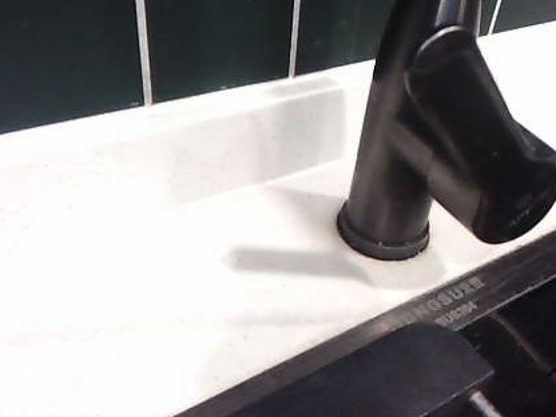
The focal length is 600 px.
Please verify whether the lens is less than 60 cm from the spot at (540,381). yes
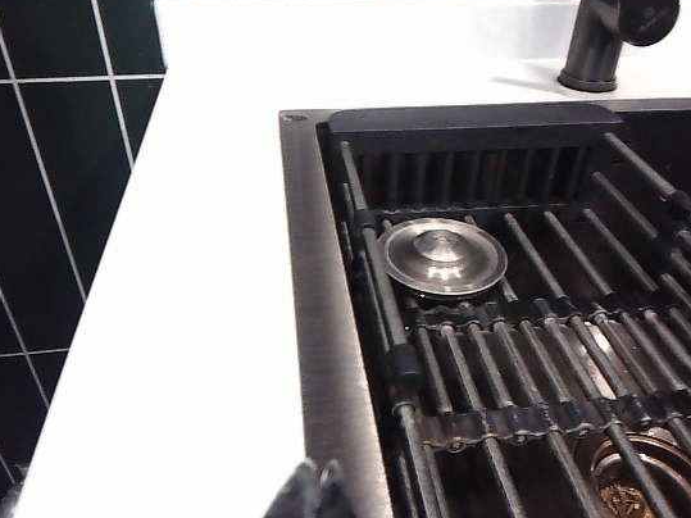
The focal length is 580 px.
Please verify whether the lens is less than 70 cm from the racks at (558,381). yes
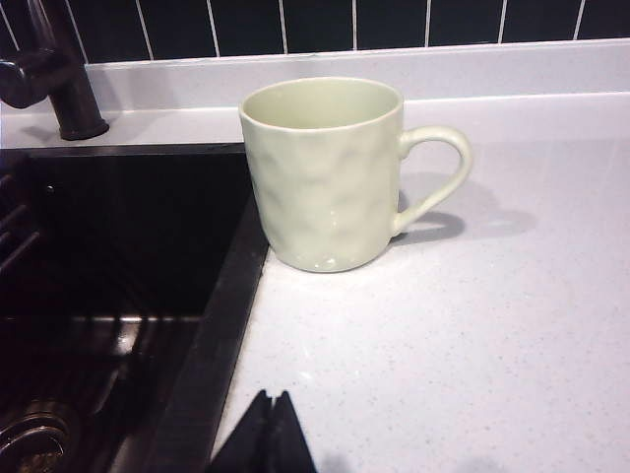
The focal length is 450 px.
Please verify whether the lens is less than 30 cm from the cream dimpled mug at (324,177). yes
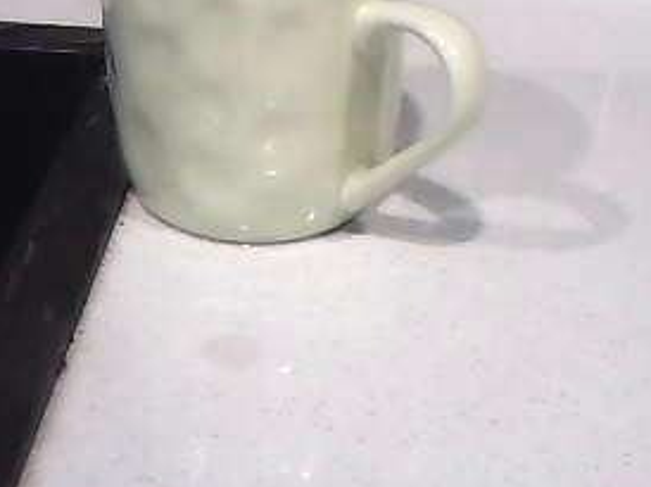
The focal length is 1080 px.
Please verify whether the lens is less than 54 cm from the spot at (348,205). yes
